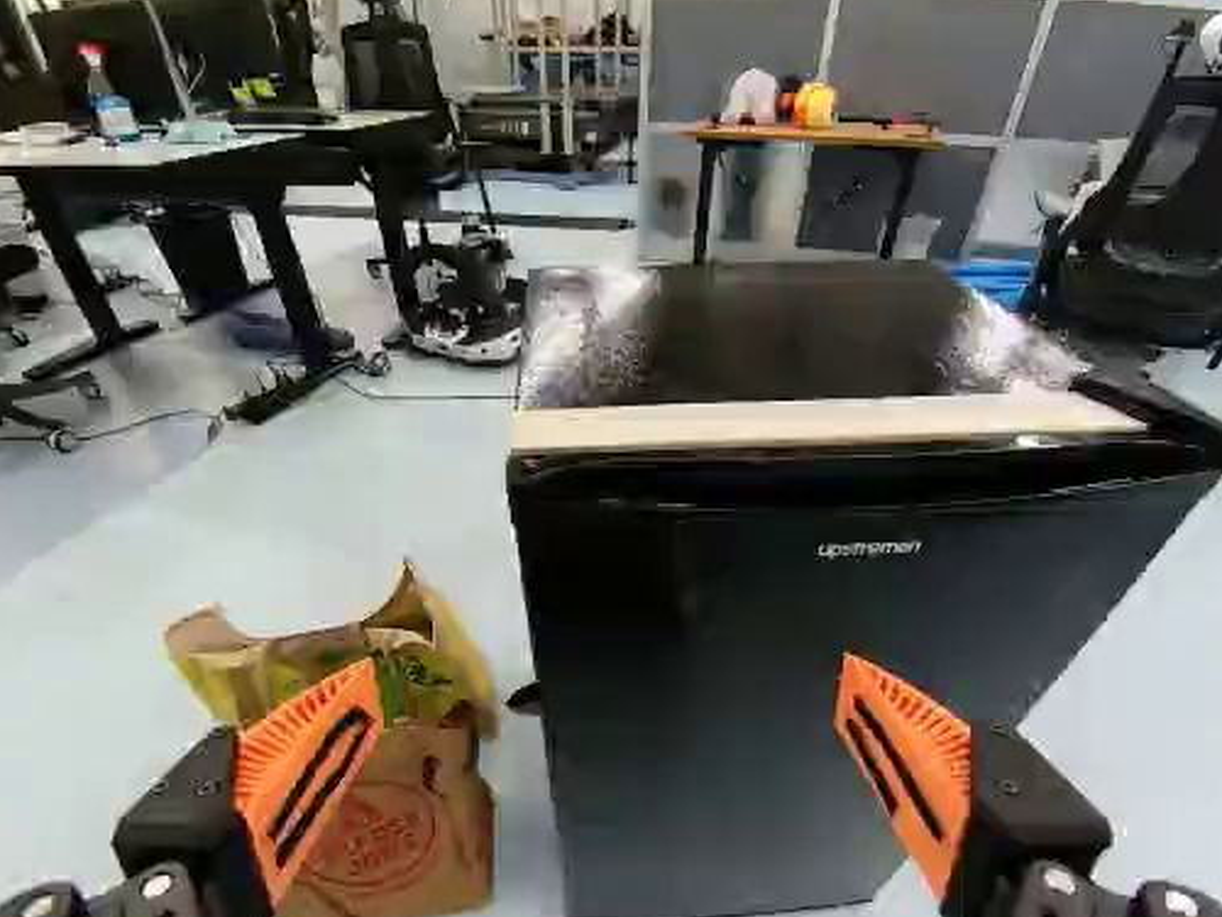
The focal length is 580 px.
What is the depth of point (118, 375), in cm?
230.5
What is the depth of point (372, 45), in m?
1.95
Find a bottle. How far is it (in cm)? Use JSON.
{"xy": [111, 101], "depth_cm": 152.4}
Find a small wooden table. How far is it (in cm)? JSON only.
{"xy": [810, 130], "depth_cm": 224.1}
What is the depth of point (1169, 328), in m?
1.59
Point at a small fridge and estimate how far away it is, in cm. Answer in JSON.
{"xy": [702, 649], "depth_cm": 44.2}
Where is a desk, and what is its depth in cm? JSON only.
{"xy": [238, 150], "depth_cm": 135.8}
